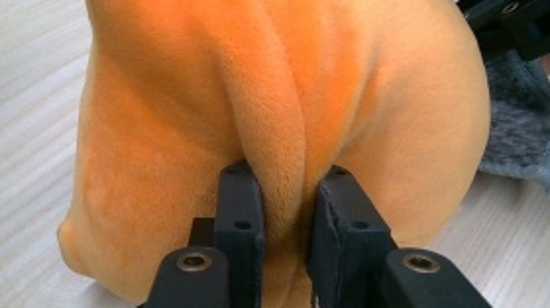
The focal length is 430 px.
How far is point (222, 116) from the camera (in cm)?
8.7
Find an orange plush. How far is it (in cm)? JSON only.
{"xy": [272, 89], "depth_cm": 8.1}
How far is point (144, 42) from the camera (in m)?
0.086
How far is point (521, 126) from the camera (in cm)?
17.5
